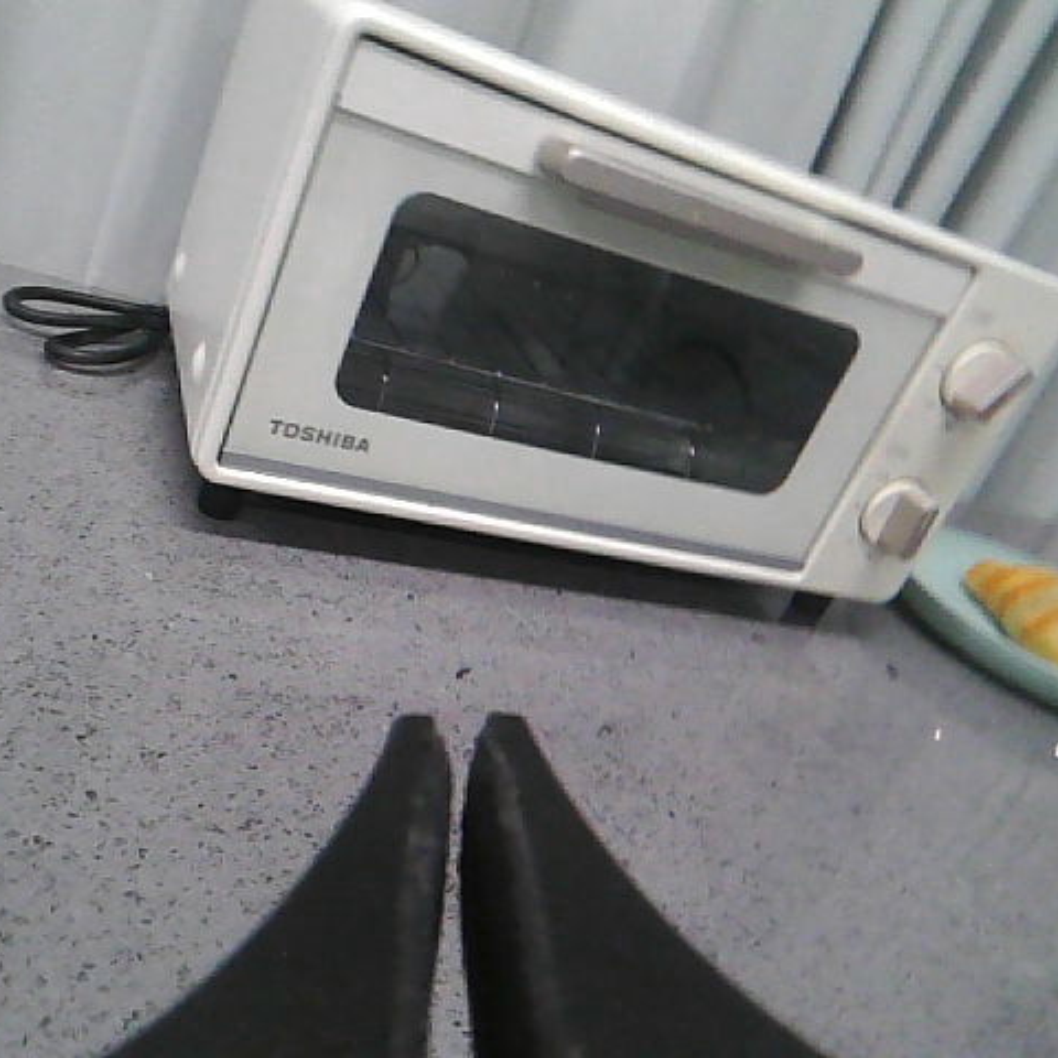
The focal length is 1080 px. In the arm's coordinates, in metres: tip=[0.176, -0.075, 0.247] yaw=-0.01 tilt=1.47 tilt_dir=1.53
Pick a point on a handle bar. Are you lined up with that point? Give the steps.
Handle bar: pixel (695, 203)
Spot straight below the gripper: below the picture
Error right in the picture ≈ 0.079 m
Error up in the picture ≈ 0.301 m
Picture right, in the arm's axes = (cos(yaw), sin(yaw)) = (cos(-0.01), sin(-0.01)) = (1.000, -0.010)
Picture up, in the arm's axes = (-sin(yaw), cos(yaw)) = (0.010, 1.000)
Move = error right × picture right + error up × picture up = 0.079 × (1.000, -0.010) + 0.301 × (0.010, 1.000) = (0.082, 0.300) m
Target = tip + move = (0.176, -0.075) + (0.082, 0.300) = (0.258, 0.225) m
Length of the move = √(0.082² + 0.300²) = 0.311 m
Lined up (within 0.02 m)? 0.311 ≥ 0.02, so no
